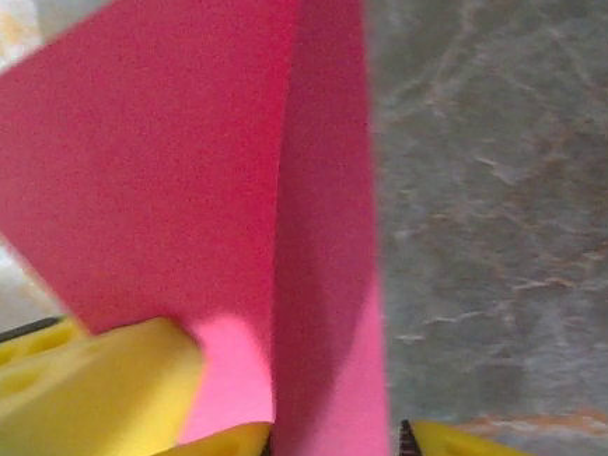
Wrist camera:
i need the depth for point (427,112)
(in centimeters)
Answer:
14.1 centimeters.
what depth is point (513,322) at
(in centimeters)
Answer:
12.8 centimeters.
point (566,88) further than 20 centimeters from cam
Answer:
Nope.
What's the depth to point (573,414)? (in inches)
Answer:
4.6 inches.
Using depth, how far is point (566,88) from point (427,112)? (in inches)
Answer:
1.6 inches.
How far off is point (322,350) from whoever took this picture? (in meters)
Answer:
0.103 meters.
